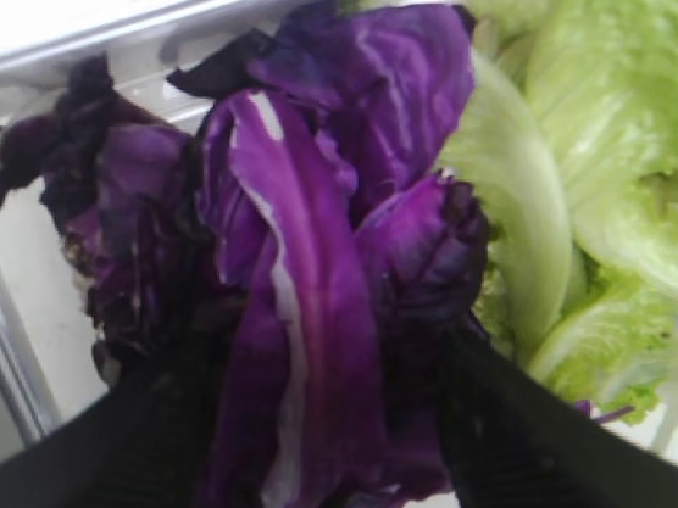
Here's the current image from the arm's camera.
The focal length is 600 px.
> camera to the point at (x=204, y=344) distance pls
Reply in plain English.
Somewhere near 115 millimetres.
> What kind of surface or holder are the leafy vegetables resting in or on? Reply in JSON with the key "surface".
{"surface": "a white or clear tray or bin"}
> Tell me the distance from the viewpoint to the purple cabbage seen at (x=320, y=215). Reply in plain English.
Somewhere near 125 millimetres.
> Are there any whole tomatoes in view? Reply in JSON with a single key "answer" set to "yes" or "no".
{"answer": "no"}
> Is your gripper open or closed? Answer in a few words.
It looks open.
